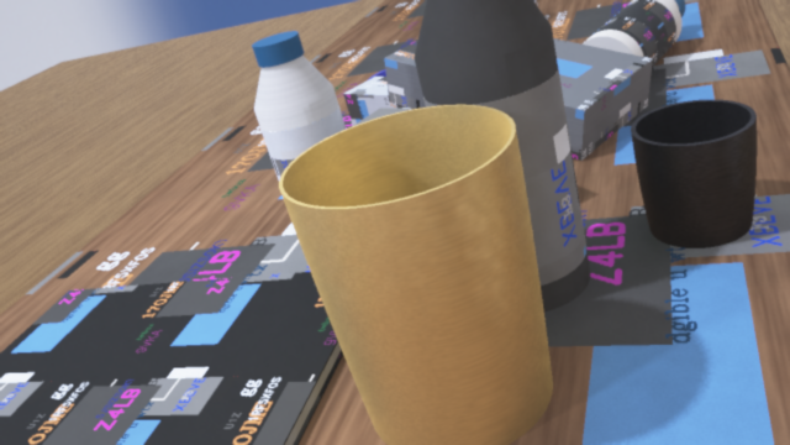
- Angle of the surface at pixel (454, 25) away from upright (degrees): 26
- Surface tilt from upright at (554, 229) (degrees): 0
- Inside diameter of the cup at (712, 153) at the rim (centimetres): 5.3
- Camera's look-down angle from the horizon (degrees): 25
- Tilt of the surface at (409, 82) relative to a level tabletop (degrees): 90
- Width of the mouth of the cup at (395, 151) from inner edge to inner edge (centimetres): 8.5
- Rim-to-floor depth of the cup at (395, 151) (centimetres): 11.1
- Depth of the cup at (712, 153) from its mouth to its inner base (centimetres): 5.3
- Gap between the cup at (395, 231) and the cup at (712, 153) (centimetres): 9.5
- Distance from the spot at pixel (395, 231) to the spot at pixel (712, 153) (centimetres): 18.4
